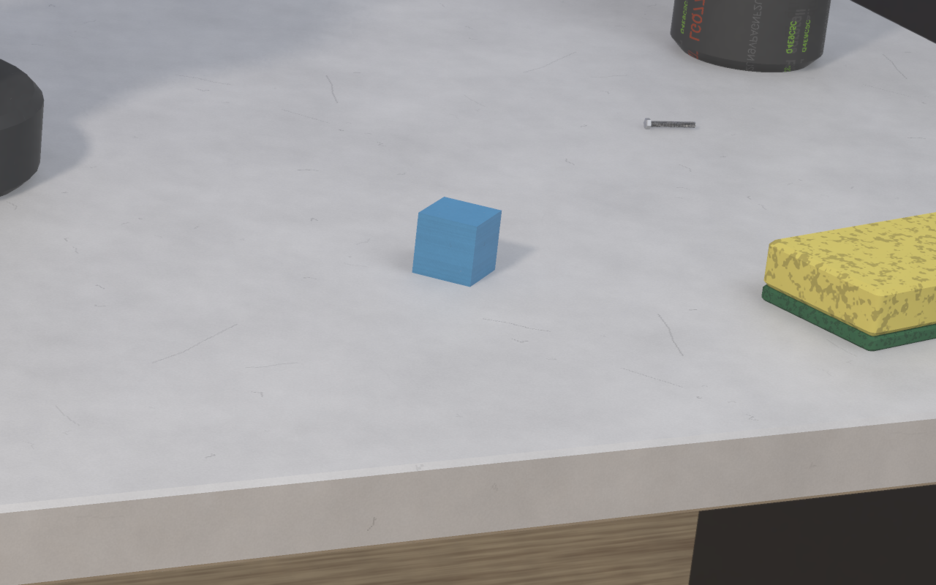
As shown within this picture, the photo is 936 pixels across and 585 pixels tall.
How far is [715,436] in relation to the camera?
113.9 cm

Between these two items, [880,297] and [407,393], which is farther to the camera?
[880,297]

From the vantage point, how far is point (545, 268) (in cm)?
128.6

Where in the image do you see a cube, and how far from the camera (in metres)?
(456, 241), 1.253 metres

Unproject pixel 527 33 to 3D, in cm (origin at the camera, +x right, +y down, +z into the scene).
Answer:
(3.0, -13.1, 161.8)

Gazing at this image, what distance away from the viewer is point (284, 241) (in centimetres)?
128.3

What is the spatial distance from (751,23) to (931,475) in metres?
0.439

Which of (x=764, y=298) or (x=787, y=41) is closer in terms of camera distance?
(x=764, y=298)

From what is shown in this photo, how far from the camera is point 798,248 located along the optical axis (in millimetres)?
1264

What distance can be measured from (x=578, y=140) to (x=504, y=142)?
37 millimetres

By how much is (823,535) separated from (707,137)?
36.96 inches

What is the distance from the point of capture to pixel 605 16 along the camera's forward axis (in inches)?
65.54

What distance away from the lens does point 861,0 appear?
228.1cm

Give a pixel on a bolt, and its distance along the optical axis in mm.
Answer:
(662, 123), 1483 mm

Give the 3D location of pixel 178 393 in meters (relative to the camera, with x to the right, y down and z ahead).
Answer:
(-0.101, 0.035, 1.121)

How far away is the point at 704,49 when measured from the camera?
1593 mm

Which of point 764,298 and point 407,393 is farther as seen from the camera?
point 764,298

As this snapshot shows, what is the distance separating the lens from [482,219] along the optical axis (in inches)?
49.48

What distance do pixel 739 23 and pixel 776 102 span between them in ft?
0.179
